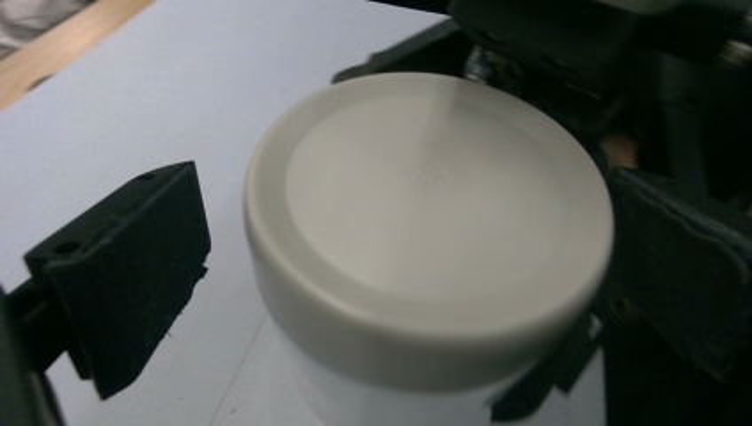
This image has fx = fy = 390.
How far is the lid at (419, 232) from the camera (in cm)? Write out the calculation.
True span ≈ 6.7 cm
Edges: (249, 232), (611, 232)
Span in pixels = 611 - 249 = 362 px
Depth = focal length · true span / span in pixels = 390 · 6.7 / 362 = 7.2 cm
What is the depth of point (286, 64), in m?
0.39
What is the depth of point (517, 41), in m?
0.10
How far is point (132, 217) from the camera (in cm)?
6.4
